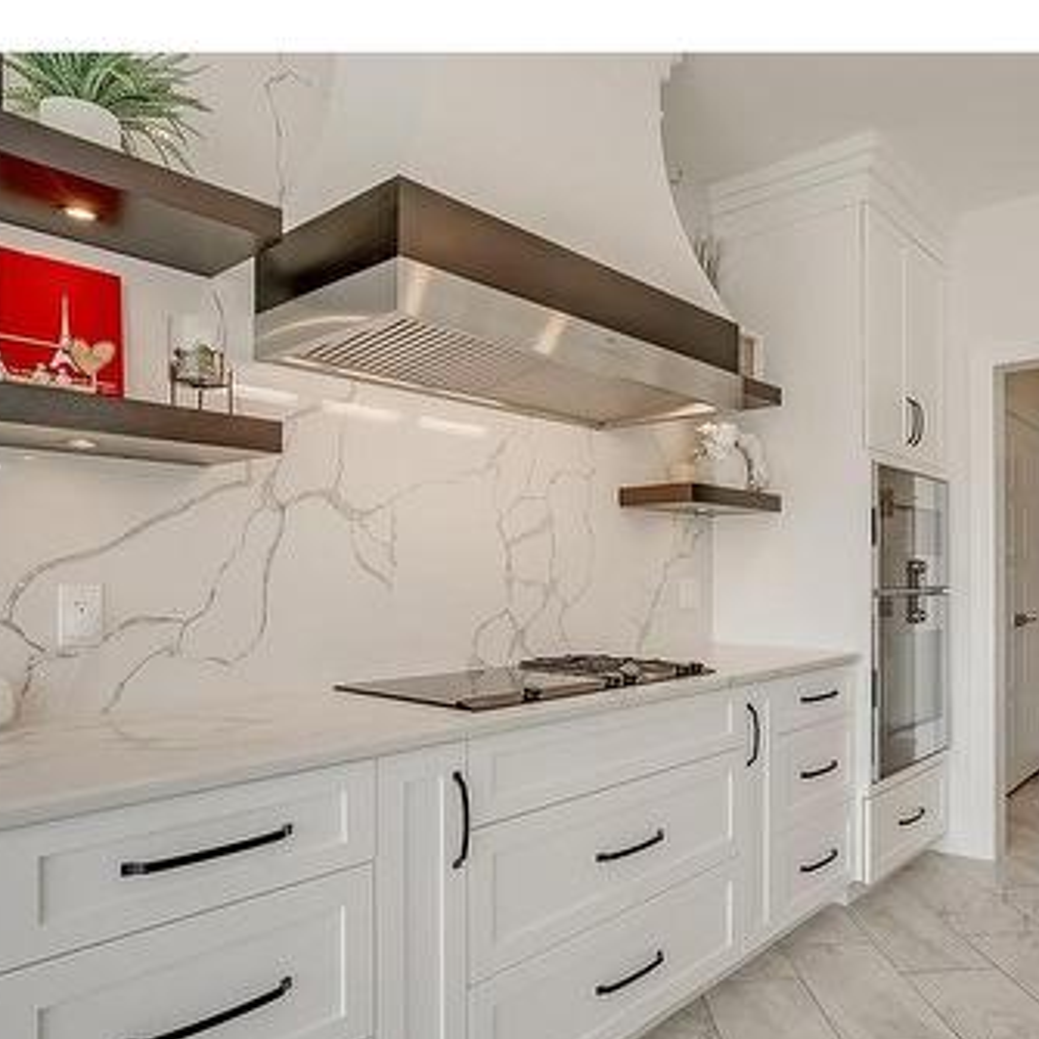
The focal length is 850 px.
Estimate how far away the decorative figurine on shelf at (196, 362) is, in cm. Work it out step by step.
Opposite edges: (200, 313), (200, 408)
Real span ≈ 18.0 cm
Apparent span = 408 − 313 = 95 px
Depth = focal length × real span ÷ apparent span = 850 × 18.0 ÷ 95 = 161.1 cm
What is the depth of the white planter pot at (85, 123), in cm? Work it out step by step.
Opposite edges: (38, 105), (121, 134)
Real span ≈ 14.4 cm
Apparent span = √((121 − 38)² + (134 − 105)²) = 88 px
Depth = focal length × real span ÷ apparent span = 850 × 14.4 ÷ 88 = 139.1 cm
